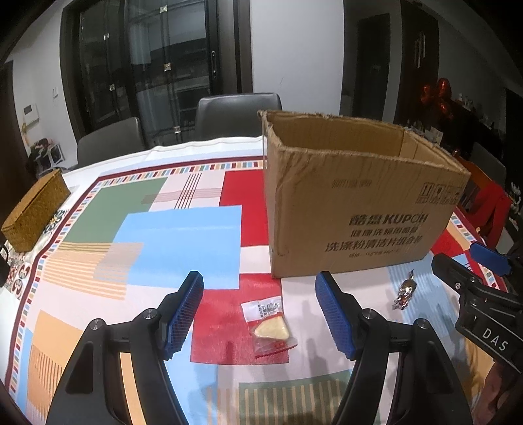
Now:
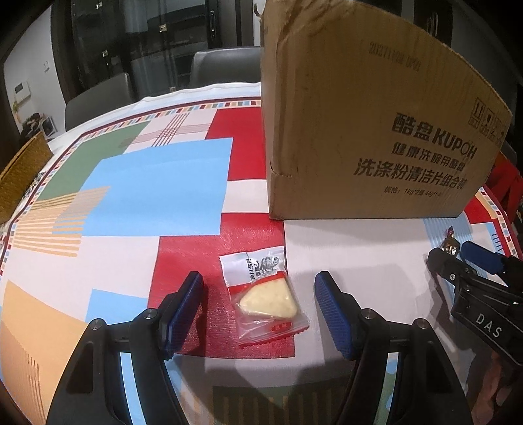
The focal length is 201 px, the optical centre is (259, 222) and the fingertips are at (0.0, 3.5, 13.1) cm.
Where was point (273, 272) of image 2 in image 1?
[274, 312]
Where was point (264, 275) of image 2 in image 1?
[269, 314]
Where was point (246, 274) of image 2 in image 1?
[258, 314]
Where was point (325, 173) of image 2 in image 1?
[306, 252]
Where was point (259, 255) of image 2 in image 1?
[266, 302]
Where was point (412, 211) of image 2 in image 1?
[376, 264]
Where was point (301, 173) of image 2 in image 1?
[290, 253]
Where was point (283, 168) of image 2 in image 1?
[279, 251]
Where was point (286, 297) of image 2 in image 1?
[282, 327]
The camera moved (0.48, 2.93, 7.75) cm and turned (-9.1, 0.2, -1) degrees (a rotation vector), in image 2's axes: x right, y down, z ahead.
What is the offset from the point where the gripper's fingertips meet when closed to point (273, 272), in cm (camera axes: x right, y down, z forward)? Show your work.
Match in image 1: (274, 312)
Lens distortion: small
Without the rotation = (274, 312) rotated by (9.1, -0.2, 1) degrees = (271, 276)
Shift in y = 276 - 272 = 4 px, too small to triangulate
Depth by eye ≈ 12.3 cm
Right of the camera = (x - centre x) · depth / focal length = (273 - 259) · 12.3 / 201 = 0.9 cm
Down from the camera = (y - centre y) · depth / focal length = (272 - 222) · 12.3 / 201 = 3.1 cm
From the fingertips = (right, down, depth) - fingertips = (0.9, 3.1, 12.3) - (0.0, 3.5, 13.1) = (0.9, -0.4, -0.8) cm
Would the fingertips close on that exact spot? yes
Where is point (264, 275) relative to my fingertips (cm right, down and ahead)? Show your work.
Match in image 1: (269, 314)
Lens distortion: small
Without the rotation = (269, 314) rotated by (9.1, -0.2, 1) degrees = (267, 278)
Shift in x = 267 - 264 = 3 px, too small to triangulate
Depth by eye ≈ 12.1 cm
Right of the camera = (x - centre x) · depth / focal length = (264 - 259) · 12.1 / 201 = 0.3 cm
Down from the camera = (y - centre y) · depth / focal length = (275 - 222) · 12.1 / 201 = 3.2 cm
From the fingertips = (right, down, depth) - fingertips = (0.3, 3.2, 12.1) - (0.0, 3.5, 13.1) = (0.3, -0.3, -1.0) cm
Would the fingertips close on that exact spot? yes
